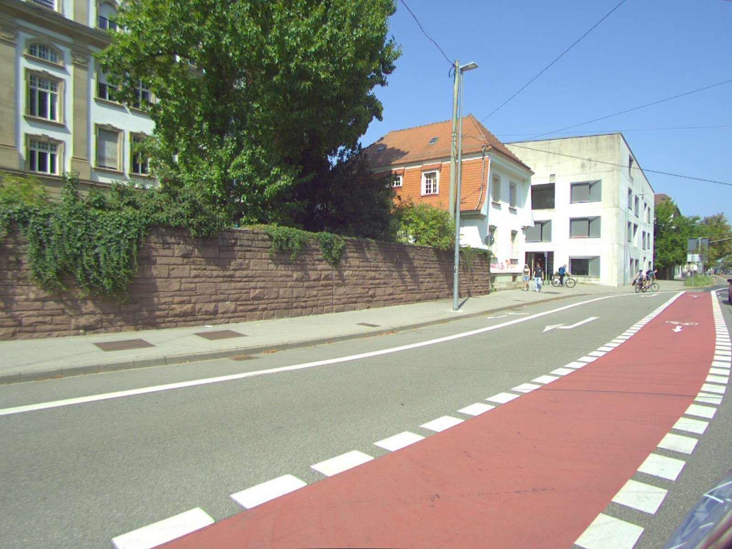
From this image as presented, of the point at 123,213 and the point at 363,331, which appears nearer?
the point at 123,213

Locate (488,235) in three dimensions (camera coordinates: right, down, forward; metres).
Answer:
(6.92, -2.14, 25.87)

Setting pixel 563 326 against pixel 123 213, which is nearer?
pixel 123 213

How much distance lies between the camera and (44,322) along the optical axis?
29.0 feet

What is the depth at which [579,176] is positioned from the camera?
43915mm

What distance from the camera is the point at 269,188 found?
14.2m

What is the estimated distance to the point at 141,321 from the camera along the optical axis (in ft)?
32.9

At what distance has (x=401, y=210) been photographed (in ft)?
68.3

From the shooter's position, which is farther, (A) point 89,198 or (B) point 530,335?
(B) point 530,335

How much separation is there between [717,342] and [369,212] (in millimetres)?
12032

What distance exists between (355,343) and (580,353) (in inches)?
174

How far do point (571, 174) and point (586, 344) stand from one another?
39347 mm

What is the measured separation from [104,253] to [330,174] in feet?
32.4

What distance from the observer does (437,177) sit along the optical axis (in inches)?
1087

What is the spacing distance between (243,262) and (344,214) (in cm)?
965

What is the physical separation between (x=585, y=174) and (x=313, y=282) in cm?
3842

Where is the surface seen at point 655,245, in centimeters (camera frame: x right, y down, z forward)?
(4020, -382, 6425)

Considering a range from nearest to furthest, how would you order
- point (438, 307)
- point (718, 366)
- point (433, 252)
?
point (718, 366)
point (438, 307)
point (433, 252)

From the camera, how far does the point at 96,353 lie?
7632 millimetres

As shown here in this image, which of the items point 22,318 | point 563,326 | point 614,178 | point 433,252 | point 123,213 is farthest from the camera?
point 614,178

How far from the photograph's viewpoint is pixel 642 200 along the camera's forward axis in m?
52.8

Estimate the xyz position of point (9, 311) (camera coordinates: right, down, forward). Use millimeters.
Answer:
(-6815, 685, 8500)

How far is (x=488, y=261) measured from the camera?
81.6ft
